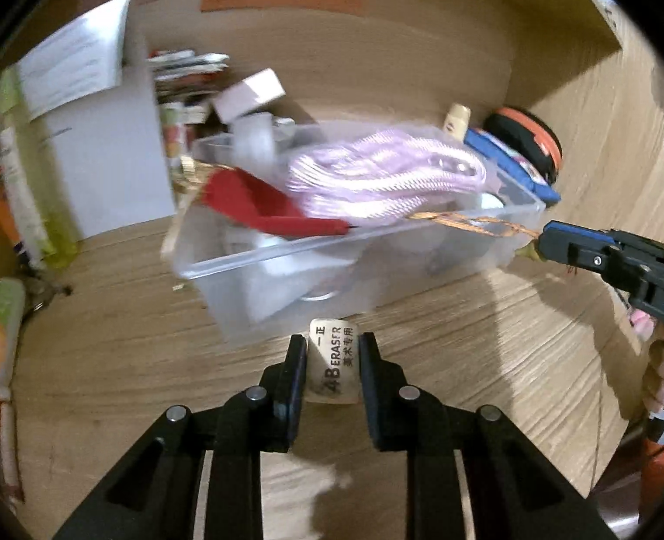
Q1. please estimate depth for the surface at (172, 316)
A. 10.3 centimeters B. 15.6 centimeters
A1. B

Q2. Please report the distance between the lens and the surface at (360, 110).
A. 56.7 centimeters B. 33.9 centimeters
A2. B

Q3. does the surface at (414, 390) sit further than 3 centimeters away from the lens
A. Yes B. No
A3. A

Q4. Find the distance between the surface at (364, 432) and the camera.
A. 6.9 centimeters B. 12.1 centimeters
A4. B

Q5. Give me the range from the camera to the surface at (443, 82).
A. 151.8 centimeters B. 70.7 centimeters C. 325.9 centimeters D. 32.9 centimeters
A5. D

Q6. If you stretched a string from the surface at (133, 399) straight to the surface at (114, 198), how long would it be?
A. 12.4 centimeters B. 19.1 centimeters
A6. B

